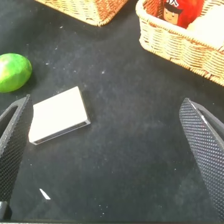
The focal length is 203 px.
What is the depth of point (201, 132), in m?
0.095
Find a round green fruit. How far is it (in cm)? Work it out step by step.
Location: (7, 72)
Endpoints: (8, 54), (8, 92)
Size in the image = 92 - 54 = 38 px
Physical size ≈ 6.6 cm
Distance = focal length × physical size / size in the image = 203 × 6.6 / 38 = 35.3 cm
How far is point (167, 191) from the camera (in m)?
0.241
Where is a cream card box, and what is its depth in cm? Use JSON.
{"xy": [58, 115], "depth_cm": 31.2}
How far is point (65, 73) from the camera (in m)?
0.365
